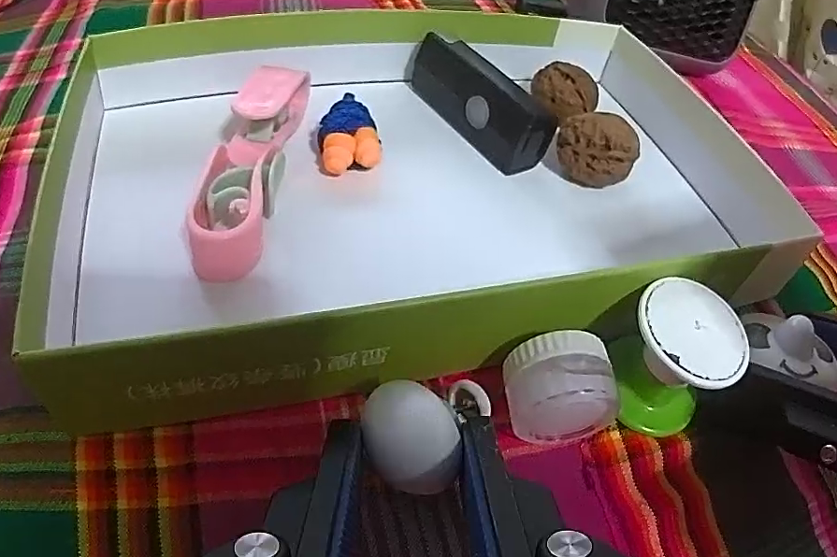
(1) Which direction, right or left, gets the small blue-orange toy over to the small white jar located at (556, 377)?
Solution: Right.
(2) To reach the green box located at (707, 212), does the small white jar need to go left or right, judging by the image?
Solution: Right.
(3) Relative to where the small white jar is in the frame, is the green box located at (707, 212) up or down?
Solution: Up.
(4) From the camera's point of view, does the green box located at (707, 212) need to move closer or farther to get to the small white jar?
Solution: Closer.
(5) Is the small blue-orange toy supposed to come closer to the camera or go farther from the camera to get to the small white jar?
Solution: Closer.
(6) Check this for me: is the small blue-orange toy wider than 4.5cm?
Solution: No.
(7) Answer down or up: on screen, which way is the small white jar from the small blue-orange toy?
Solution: Down.
